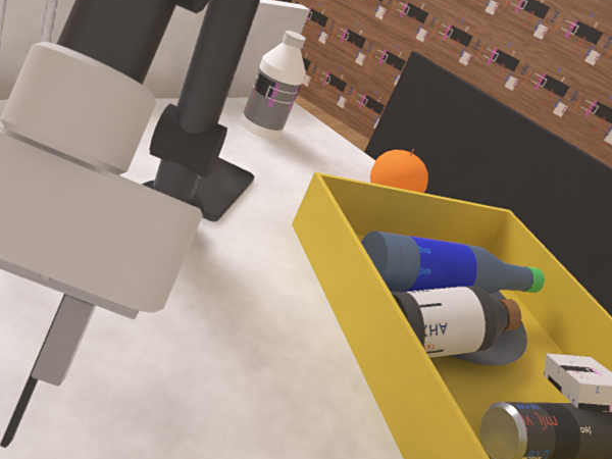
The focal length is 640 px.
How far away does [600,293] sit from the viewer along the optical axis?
3.923 feet

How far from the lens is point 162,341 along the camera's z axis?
52.2cm

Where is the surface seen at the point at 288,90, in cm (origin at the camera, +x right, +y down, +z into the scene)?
(-2.6, -20.0, 91.1)

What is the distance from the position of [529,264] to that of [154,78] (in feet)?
1.928

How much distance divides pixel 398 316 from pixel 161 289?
298 mm

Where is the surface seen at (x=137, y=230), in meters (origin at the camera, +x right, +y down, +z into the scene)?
(-0.075, 0.000, 0.281)

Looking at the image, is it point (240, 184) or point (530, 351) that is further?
point (240, 184)

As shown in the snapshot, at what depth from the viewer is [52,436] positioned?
414mm

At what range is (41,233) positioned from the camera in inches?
10.81

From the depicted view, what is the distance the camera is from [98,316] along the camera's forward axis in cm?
51.8

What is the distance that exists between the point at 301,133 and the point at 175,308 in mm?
519

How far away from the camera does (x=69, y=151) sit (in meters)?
0.268

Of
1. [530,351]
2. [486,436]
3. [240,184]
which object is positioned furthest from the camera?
[240,184]

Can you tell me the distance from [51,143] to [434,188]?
1.183m

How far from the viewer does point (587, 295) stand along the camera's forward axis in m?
0.728

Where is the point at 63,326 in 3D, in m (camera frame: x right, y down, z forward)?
(-0.111, 0.045, 0.290)

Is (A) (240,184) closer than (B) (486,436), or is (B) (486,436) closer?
(B) (486,436)

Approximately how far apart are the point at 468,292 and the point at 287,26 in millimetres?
648

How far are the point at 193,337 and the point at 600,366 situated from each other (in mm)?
391

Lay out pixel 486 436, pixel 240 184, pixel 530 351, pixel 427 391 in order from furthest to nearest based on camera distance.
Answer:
pixel 240 184
pixel 530 351
pixel 486 436
pixel 427 391

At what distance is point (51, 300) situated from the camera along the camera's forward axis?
513 mm

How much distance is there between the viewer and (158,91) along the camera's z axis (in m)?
0.957
